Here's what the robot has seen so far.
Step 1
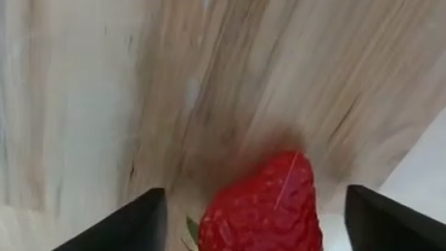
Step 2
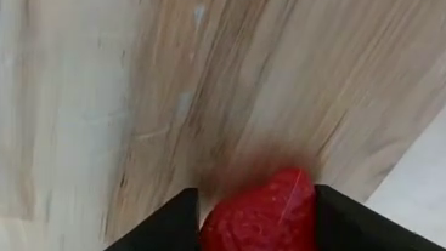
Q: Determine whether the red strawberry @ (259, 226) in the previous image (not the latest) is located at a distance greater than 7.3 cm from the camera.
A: yep
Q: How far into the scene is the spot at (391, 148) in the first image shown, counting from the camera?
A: The camera is separated from the spot at (391, 148) in the first image shown by 10.5 cm.
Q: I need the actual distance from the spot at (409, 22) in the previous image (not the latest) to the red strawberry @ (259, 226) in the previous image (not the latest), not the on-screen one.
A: The distance of the spot at (409, 22) in the previous image (not the latest) from the red strawberry @ (259, 226) in the previous image (not the latest) is about 5.5 cm.
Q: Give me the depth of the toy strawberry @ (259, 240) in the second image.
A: From where the picture was taken, the toy strawberry @ (259, 240) in the second image is about 9.1 cm away.
